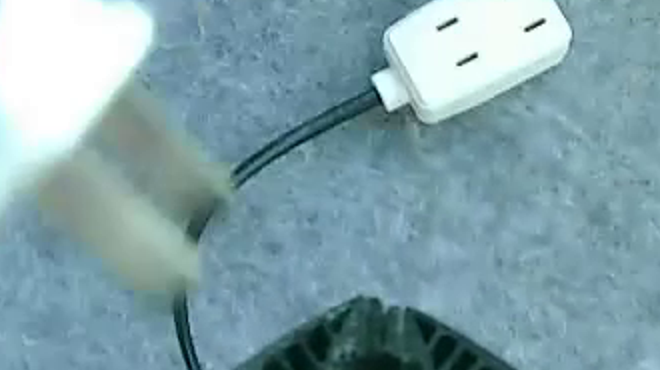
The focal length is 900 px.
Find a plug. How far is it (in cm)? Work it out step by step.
Position in the image: (491, 33)
Edge pixels: (379, 92), (555, 1)
Size in pixels = sqrt((555 - 379)^2 + (92 - 1)^2) = 198 px
Real size: about 5.7 cm
Distance = focal length * real size / size in pixels = 900 * 5.7 / 198 = 25.9 cm
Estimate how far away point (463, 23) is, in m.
0.254
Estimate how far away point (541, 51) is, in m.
0.254
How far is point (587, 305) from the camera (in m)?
0.266
